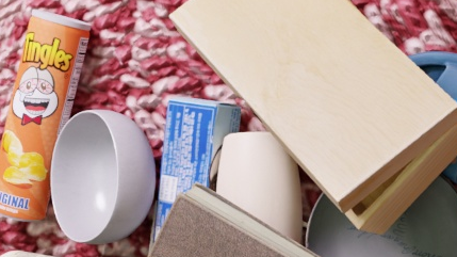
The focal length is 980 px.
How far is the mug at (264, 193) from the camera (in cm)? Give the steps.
Edges: (227, 135), (301, 241)
Real size ≈ 12.1 cm
Size in the image = √((301 - 227)² + (241 - 135)²) = 129 px
Depth = focal length × real size / size in the image = 980 × 12.1 / 129 = 91.9 cm
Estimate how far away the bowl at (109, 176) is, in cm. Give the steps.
Edges: (99, 109), (99, 244)
Real size ≈ 13.5 cm
Size in the image = 244 - 109 = 135 px
Depth = focal length × real size / size in the image = 980 × 13.5 / 135 = 98.0 cm
